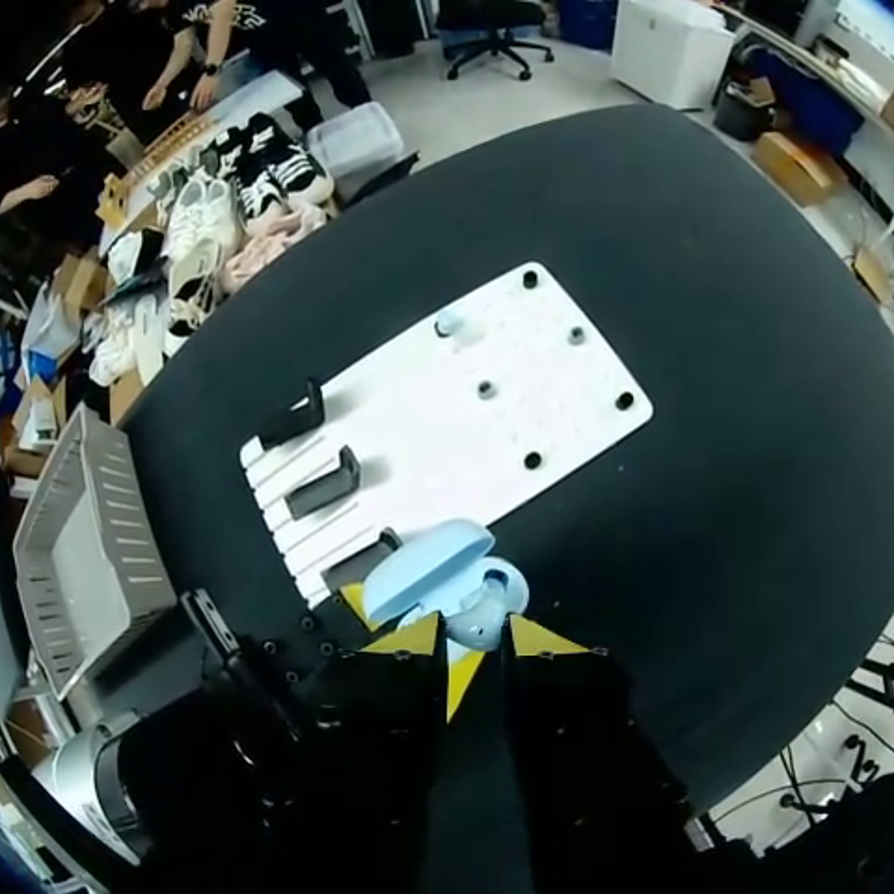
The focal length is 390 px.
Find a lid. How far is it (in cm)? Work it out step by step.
Position in the image: (453, 544)
Edge pixels: (406, 542), (438, 587)
Size in pixels = √((438 − 406)² + (587 − 542)²) = 55 px
Real size ≈ 1.7 cm
Distance = focal length × real size ÷ size in pixels = 390 × 1.7 ÷ 55 = 12.1 cm
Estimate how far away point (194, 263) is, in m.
0.53
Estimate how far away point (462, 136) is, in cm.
126.0
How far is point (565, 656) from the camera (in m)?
0.09
